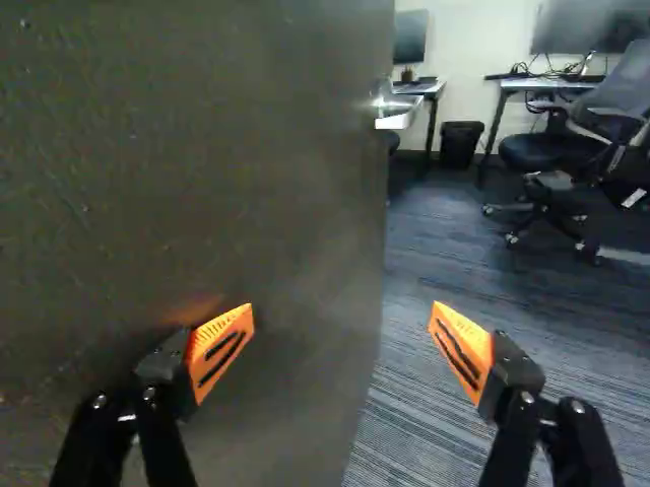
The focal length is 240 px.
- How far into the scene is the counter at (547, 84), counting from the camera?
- 1.6 m.
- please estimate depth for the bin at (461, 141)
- 2.2 m.
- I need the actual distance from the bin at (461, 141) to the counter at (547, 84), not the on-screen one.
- 0.7 m.
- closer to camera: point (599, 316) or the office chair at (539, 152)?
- Point (599, 316).
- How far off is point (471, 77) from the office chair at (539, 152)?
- 1.3 m.
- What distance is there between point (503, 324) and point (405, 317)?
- 0.4 m.
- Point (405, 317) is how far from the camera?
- 1.2 m.
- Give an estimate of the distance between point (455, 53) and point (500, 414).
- 2.8 m.
